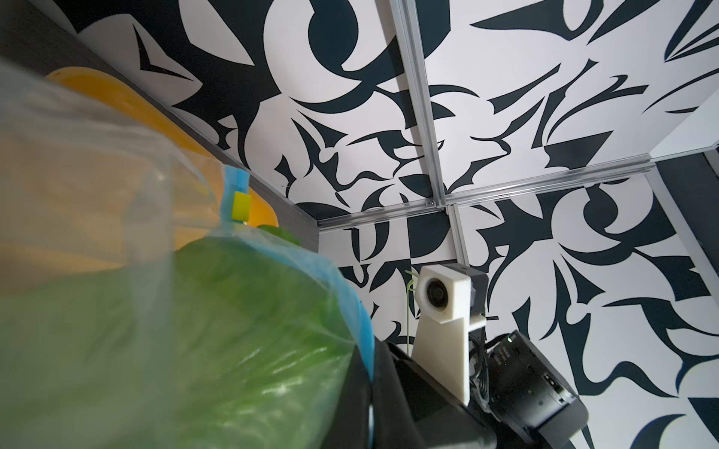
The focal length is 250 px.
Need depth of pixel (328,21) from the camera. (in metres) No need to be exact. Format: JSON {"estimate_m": 0.34}
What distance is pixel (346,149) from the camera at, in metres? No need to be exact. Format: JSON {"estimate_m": 0.57}
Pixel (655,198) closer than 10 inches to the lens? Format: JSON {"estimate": false}
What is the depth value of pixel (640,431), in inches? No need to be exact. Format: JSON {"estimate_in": 19}
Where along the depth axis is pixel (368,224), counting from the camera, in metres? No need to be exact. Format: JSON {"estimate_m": 0.86}
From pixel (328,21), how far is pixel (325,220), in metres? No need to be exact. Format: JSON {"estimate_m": 0.61}
